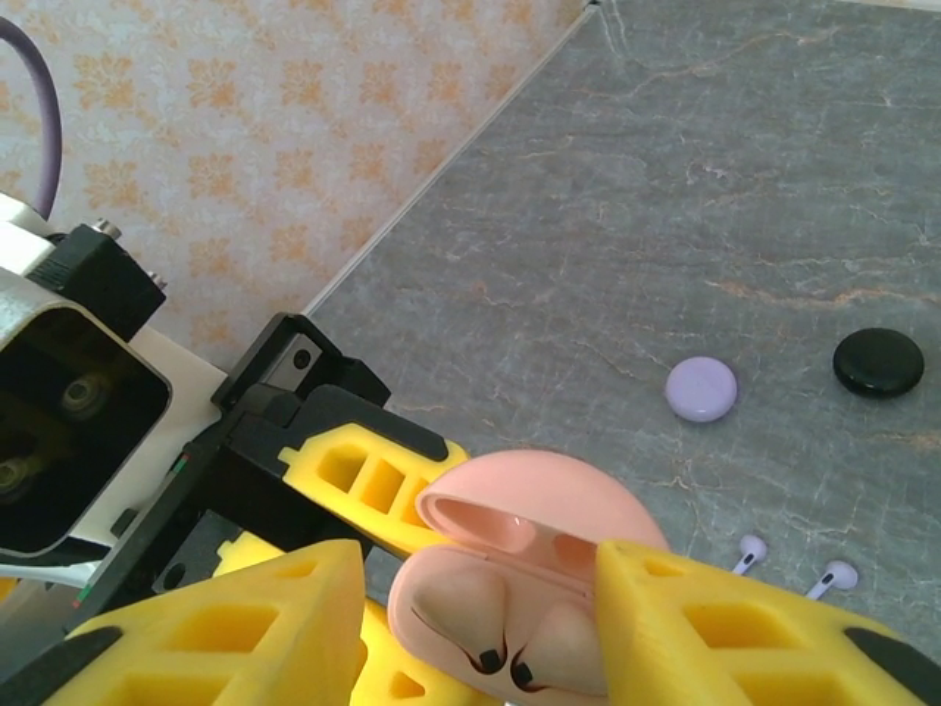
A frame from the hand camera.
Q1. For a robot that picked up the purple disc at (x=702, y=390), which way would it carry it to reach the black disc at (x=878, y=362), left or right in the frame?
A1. right

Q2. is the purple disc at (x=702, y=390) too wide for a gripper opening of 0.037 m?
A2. yes

